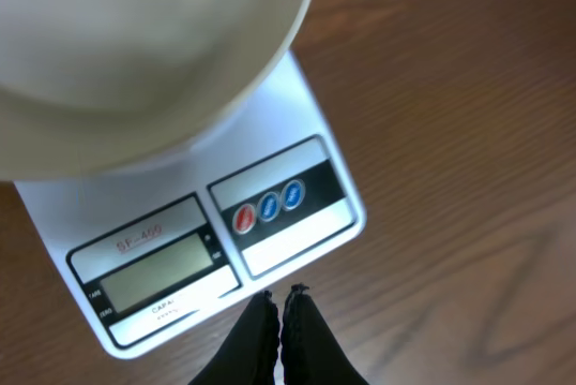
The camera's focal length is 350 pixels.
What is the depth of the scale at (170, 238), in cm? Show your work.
Real span ≈ 15.1 cm
Edge pixels: (63, 276), (335, 140)
Apparent span = √((335 - 63)² + (276 - 140)²) = 304 px
Depth = focal length × real span / apparent span = 350 × 15.1 / 304 = 17.4 cm
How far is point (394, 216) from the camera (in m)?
0.21
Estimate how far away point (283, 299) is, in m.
0.20
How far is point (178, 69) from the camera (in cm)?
15.8
